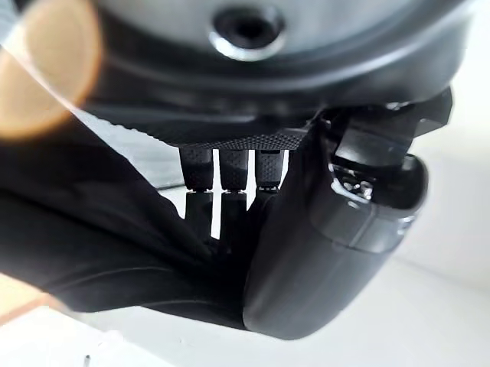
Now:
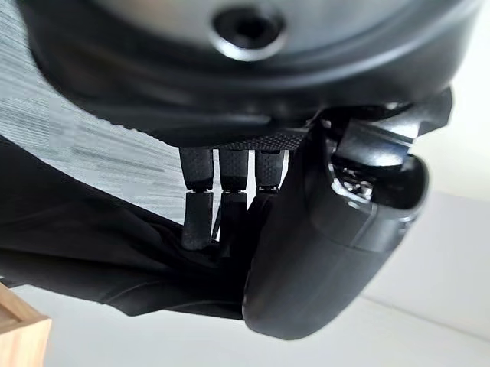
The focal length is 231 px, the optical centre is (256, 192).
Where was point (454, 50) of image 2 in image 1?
on the gripper
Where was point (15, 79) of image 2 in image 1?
out of view
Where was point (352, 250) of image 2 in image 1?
on the gripper
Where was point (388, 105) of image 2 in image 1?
on the gripper
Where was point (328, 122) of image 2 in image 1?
on the gripper
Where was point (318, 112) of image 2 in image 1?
on the gripper
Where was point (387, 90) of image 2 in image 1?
on the gripper
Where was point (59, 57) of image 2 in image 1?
on the gripper
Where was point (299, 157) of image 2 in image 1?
on the gripper
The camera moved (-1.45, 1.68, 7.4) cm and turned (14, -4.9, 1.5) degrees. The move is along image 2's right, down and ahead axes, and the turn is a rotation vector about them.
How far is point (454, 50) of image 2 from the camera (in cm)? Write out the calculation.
Same point in image 1: it moves with the camera, so can't triangulate
Depth ≈ 4.5 cm
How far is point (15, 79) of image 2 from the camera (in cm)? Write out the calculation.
Same point in image 1: out of view, so can't triangulate
Depth ≈ 57.1 cm
